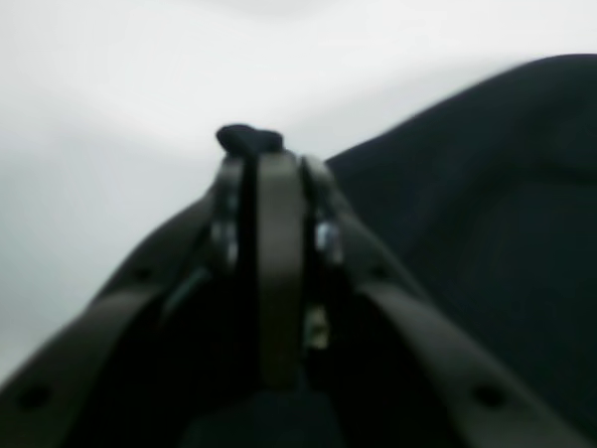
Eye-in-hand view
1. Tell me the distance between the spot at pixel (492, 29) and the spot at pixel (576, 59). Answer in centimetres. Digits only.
3.0
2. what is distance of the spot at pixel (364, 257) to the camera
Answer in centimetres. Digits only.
9.1
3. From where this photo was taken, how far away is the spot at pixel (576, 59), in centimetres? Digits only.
19.3
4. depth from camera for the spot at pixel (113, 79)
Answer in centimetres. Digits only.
19.7
